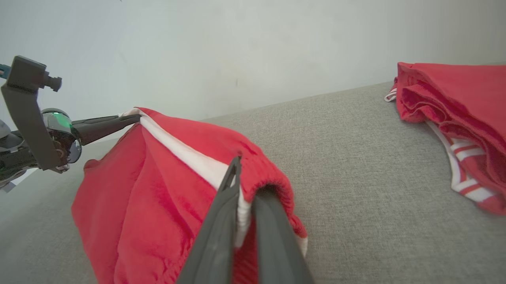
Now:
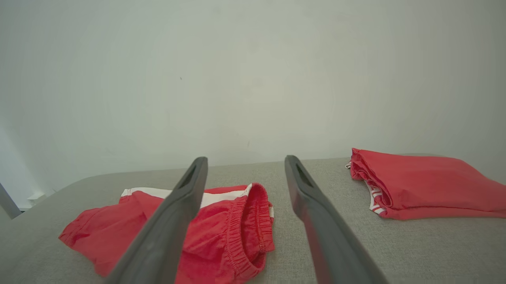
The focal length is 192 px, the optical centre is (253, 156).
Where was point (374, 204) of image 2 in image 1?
[464, 178]
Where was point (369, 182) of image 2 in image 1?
[445, 127]
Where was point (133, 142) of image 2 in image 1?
[99, 106]
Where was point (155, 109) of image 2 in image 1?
[106, 55]
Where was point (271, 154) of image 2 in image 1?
[269, 95]
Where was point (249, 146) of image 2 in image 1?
[237, 87]
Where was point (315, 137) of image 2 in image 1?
[330, 60]
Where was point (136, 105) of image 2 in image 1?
[82, 55]
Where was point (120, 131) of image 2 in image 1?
[80, 94]
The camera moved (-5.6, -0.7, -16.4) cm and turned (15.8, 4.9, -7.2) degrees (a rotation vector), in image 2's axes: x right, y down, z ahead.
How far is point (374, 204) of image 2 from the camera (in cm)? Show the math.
In image 1: (464, 178)
Lens distortion: too large to triangulate
Depth ≈ 29.1 cm
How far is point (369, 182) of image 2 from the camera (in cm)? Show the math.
In image 1: (445, 127)
Lens distortion: too large to triangulate
Depth ≈ 32.3 cm
